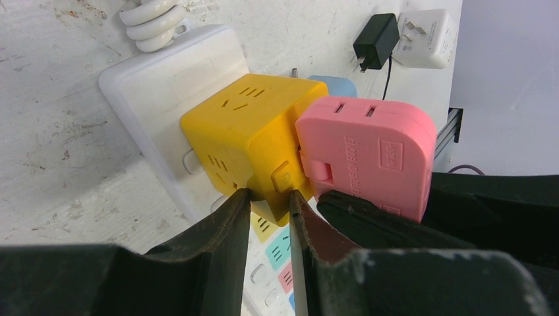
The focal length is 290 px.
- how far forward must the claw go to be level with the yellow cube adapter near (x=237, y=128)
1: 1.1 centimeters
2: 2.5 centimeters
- 1
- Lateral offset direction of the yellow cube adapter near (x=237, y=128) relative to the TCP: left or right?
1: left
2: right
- 1
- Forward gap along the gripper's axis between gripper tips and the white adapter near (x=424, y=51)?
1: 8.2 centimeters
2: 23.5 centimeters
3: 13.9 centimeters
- 2
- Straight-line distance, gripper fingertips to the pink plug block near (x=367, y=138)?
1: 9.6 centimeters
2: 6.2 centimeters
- 2
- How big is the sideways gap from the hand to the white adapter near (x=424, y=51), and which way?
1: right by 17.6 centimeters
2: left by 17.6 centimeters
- 1
